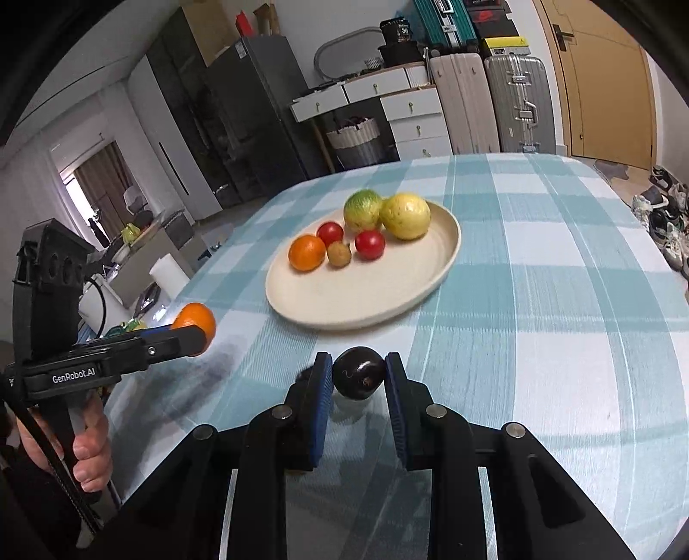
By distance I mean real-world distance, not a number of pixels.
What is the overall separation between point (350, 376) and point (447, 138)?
63.79 inches

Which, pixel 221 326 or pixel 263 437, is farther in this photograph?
pixel 221 326

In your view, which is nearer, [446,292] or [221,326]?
[446,292]

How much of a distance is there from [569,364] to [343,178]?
0.527 metres

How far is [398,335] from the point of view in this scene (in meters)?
0.193

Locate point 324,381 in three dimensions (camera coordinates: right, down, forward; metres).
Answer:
(-0.013, 0.033, 0.100)

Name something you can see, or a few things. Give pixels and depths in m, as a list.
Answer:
- dark plum (358,374): 0.116 m

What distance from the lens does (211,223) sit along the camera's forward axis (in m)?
2.612

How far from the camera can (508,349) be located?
15.2cm

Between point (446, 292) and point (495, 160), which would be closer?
point (446, 292)

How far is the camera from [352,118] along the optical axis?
5.298ft

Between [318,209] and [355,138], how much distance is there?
4.448 ft

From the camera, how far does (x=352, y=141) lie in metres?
1.489

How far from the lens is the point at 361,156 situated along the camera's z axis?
157.3 cm

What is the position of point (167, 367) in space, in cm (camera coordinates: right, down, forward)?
(-23.9, 8.7, 26.3)

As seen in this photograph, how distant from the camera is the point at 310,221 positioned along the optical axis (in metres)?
0.401

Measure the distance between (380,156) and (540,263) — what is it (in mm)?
1690

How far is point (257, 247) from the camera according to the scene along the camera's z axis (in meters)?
0.405
